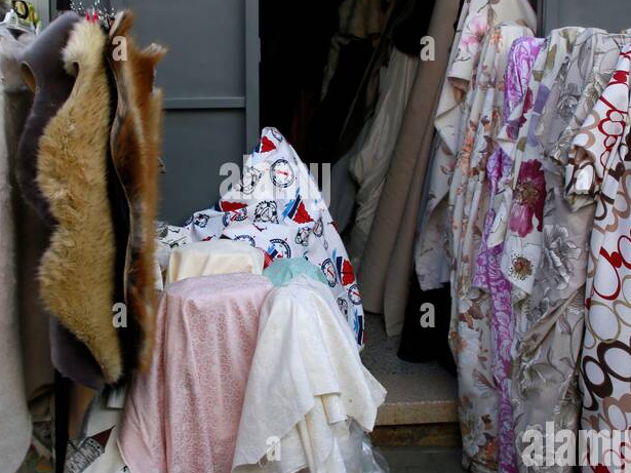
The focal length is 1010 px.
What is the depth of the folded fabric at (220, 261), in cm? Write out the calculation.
Edge pixels: (167, 265), (263, 255)
True size ≈ 36.4 cm
Size in pixels = √((263 − 167)² + (265 − 255)²) = 97 px
Depth = focal length × true size ÷ size in pixels = 1010 × 36.4 ÷ 97 = 379.0 cm
